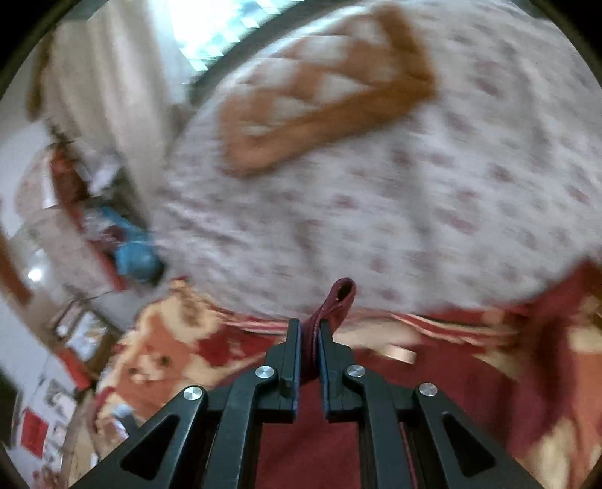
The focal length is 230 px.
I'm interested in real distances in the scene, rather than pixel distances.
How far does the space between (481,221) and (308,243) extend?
0.29 metres

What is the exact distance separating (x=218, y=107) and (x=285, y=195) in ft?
0.84

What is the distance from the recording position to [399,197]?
1.001ft

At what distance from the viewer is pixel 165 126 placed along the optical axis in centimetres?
55.5

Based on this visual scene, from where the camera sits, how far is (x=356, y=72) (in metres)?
0.23

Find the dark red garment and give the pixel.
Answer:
(339, 301)

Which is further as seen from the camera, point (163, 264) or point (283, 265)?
point (163, 264)

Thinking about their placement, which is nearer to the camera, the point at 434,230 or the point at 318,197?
the point at 434,230

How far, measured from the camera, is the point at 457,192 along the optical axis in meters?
0.26

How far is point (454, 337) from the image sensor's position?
0.899 ft

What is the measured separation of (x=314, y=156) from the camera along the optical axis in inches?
13.58

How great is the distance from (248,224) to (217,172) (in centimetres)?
13.9

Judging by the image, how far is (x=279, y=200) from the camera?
0.41 m

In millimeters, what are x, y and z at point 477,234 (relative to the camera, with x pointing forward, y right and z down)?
(257, 246, -45)

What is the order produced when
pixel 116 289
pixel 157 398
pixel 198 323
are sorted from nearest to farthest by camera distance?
pixel 157 398
pixel 198 323
pixel 116 289

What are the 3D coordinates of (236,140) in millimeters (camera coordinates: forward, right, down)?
(382, -127, -240)

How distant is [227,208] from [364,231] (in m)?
0.31

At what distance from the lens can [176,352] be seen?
477 mm
